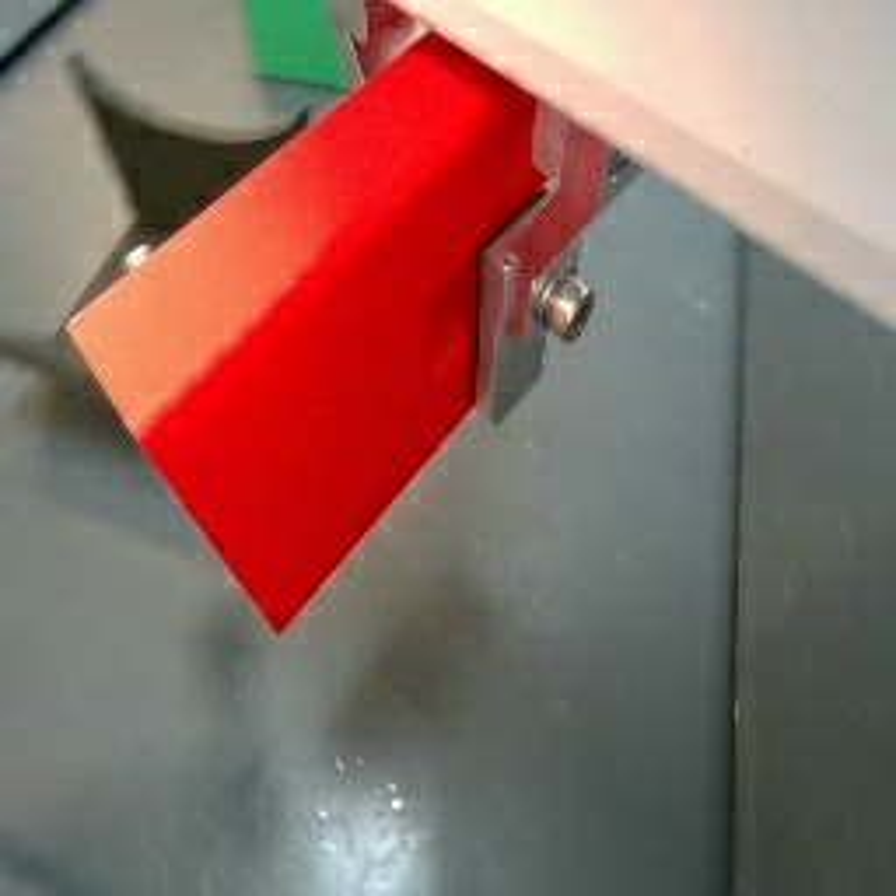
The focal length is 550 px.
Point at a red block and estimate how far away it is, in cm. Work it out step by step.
Location: (299, 351)
Edges: (168, 481), (536, 180)
Size in the image = sqrt((536 - 168)^2 + (481 - 180)^2) = 475 px
Actual size: about 8.8 cm
Distance from the camera = focal length * actual size / size in the image = 550 * 8.8 / 475 = 10.2 cm
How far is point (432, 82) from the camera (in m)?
0.108
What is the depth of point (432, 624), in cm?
21.4
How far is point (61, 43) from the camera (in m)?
0.397
